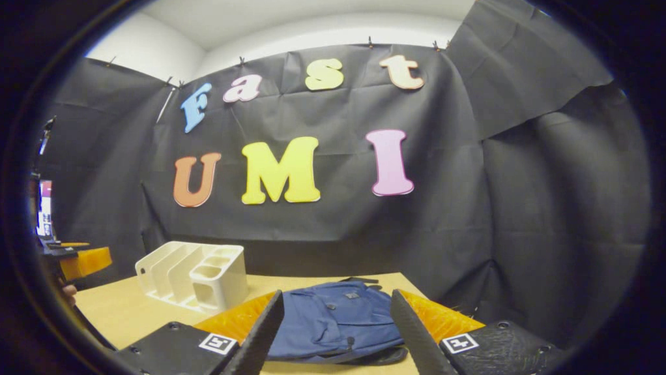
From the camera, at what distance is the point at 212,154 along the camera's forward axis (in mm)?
960

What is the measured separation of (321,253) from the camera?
776 mm

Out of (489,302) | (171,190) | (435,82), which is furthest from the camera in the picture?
(171,190)

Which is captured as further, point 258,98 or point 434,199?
point 258,98

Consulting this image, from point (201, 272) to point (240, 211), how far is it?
0.425 m

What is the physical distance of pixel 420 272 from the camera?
72.4 cm

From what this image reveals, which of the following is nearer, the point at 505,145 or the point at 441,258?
the point at 505,145

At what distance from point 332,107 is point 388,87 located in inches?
11.48

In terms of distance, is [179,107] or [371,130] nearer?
[371,130]

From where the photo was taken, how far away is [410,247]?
29.75 inches

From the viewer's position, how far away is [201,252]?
611mm

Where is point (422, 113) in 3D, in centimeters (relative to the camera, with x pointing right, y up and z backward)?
(37.0, 36.7, -80.1)

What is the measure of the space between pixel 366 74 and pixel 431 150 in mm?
550

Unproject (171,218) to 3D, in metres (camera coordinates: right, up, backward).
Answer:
(-0.874, -0.152, -0.903)

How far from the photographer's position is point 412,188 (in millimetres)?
744

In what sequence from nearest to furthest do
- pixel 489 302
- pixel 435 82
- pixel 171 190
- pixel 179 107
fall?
pixel 489 302 < pixel 435 82 < pixel 171 190 < pixel 179 107

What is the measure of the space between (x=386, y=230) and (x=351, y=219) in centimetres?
14.2

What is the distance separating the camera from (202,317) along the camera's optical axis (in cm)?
37.7

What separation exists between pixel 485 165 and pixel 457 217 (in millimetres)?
250

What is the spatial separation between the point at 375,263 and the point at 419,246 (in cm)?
18.7

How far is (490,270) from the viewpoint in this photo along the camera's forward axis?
57.2 centimetres

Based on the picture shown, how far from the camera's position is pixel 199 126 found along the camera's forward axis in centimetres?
103.0

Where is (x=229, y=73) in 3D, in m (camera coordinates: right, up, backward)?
(-0.658, 0.877, -1.092)
